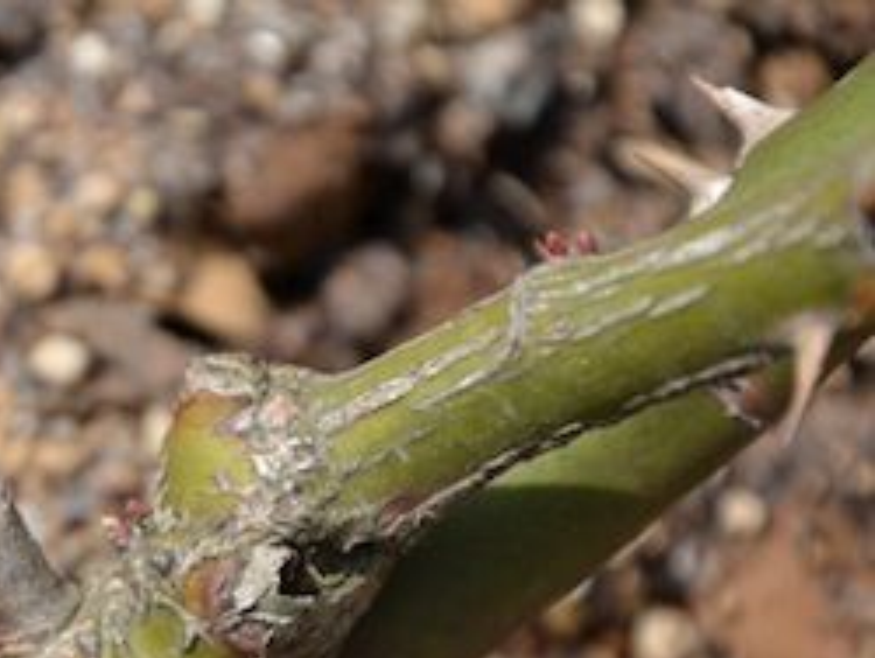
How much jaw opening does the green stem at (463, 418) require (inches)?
0.4
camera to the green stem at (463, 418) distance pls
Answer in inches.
8.8
